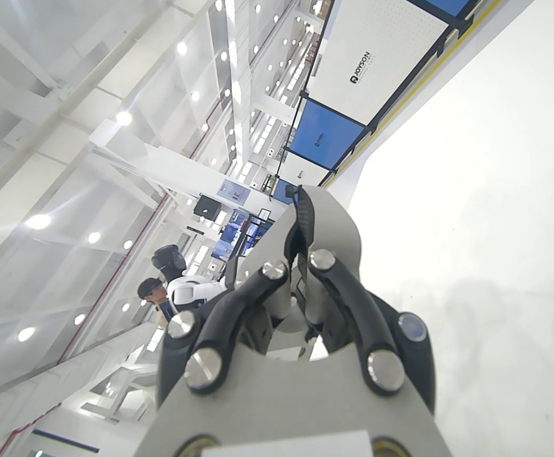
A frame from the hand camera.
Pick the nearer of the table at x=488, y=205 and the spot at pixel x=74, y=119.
The table at x=488, y=205.

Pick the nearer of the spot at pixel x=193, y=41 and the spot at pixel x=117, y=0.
The spot at pixel x=117, y=0.

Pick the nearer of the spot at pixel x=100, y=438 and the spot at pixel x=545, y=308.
The spot at pixel x=545, y=308.

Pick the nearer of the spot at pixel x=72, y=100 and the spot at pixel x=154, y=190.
The spot at pixel x=72, y=100.

